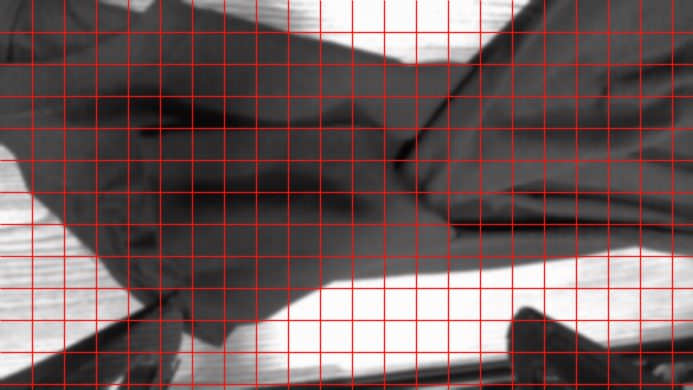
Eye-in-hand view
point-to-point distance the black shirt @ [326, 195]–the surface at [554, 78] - 0.160 meters
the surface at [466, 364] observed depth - 0.351 meters
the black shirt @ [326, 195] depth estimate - 0.215 meters
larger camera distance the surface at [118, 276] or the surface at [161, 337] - the surface at [118, 276]
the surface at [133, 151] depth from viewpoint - 0.202 meters
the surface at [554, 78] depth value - 0.217 meters
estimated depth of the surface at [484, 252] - 0.264 meters
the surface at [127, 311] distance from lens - 0.273 meters
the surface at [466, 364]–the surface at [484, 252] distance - 0.154 meters
